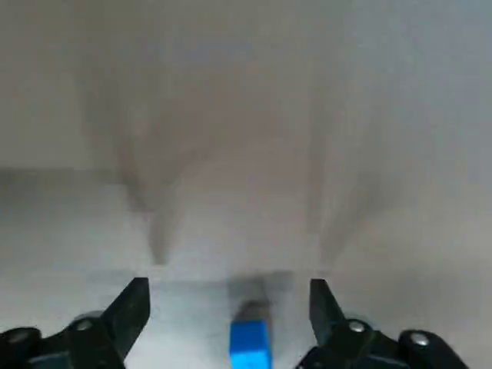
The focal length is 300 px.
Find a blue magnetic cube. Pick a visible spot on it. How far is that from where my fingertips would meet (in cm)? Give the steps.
Where the fingertips would meet: at (231, 285), depth ≈ 15.6 cm
Blue magnetic cube: at (248, 344), depth ≈ 15.6 cm
Ahead = object depth − fingertip depth = 15.6 − 15.6 = 0.0 cm
Right of the fingertips ≈ 0.9 cm
Down from the fingertips ≈ 3.1 cm
Distance = √(ahead² + right² + down²) = √(0.0² + 0.9² + 3.1²) = 3.2 cm
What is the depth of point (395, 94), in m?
0.13
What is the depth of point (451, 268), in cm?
15.9
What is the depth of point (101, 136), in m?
0.13
